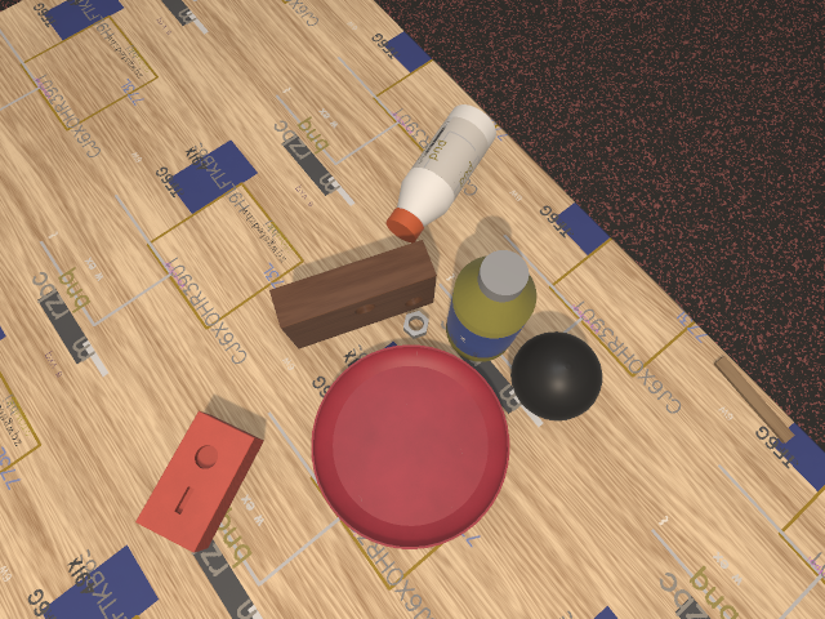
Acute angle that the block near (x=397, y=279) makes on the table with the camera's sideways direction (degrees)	20
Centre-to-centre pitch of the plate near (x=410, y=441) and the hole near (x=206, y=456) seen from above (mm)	150
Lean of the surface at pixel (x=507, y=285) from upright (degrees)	90
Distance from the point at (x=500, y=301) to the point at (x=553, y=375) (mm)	77
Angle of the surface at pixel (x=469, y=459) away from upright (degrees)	90
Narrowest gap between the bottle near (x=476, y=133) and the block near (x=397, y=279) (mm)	19
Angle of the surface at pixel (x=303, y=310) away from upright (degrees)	90
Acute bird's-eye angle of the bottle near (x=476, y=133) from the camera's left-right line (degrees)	59
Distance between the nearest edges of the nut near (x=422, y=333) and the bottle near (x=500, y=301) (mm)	15
